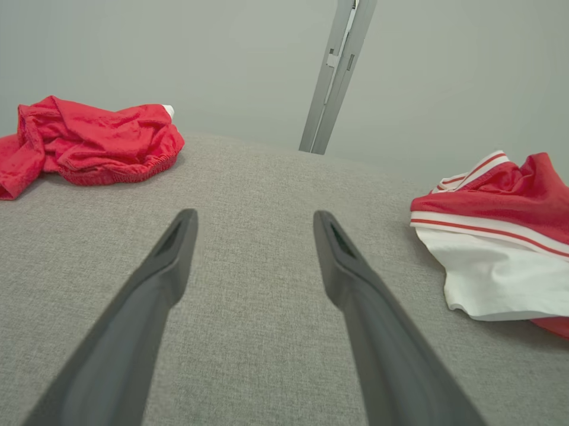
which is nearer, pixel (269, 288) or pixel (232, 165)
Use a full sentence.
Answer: Out of pixel (269, 288) and pixel (232, 165), closest to the camera is pixel (269, 288).
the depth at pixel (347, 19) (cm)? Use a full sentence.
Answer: Pixel (347, 19) has a depth from the camera of 63.3 centimetres.
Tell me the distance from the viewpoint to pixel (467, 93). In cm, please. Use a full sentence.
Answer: Looking through the camera, pixel (467, 93) is about 73.0 centimetres away.
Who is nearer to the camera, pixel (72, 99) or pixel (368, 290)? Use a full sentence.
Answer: Between pixel (72, 99) and pixel (368, 290), the one that comes first in depth is pixel (368, 290).
